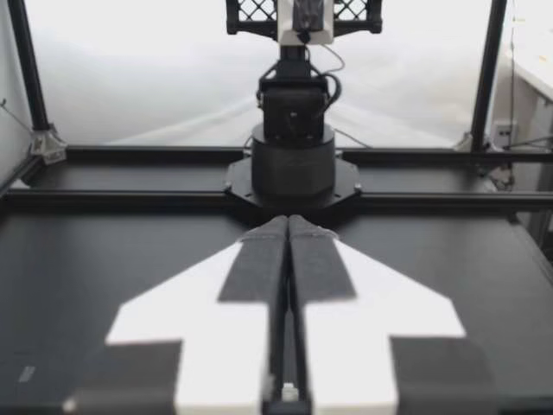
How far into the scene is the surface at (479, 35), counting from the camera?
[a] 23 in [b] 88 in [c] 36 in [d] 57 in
c
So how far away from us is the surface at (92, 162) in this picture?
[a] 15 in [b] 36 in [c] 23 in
b
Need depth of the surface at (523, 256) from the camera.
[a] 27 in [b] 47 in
a
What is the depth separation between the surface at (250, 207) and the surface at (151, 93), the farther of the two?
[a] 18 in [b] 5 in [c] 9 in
c
